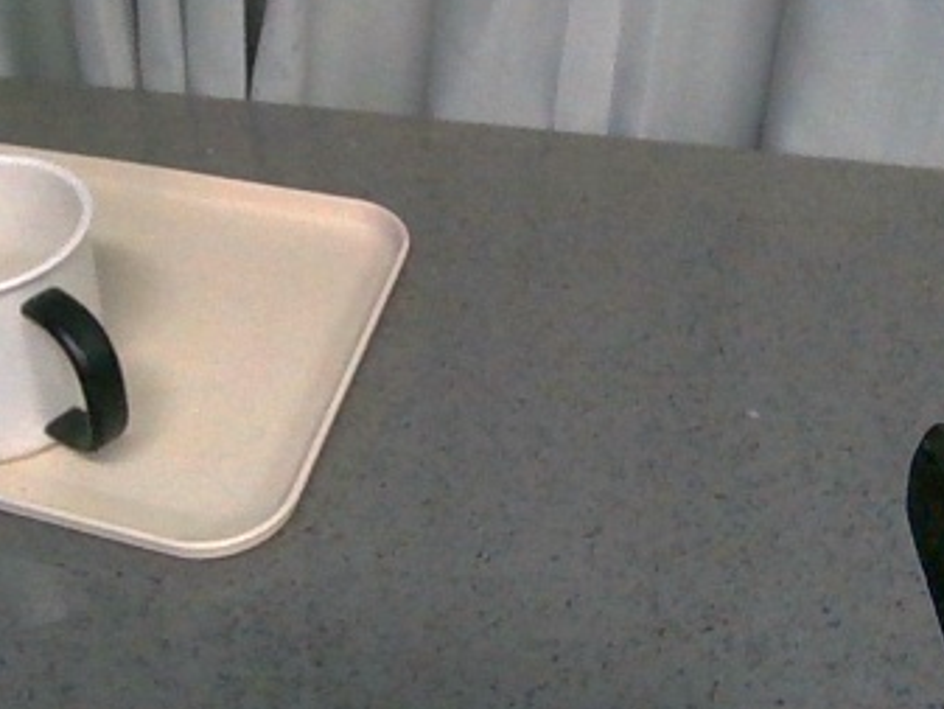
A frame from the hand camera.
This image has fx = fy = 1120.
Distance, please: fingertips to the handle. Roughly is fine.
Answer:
335 mm.
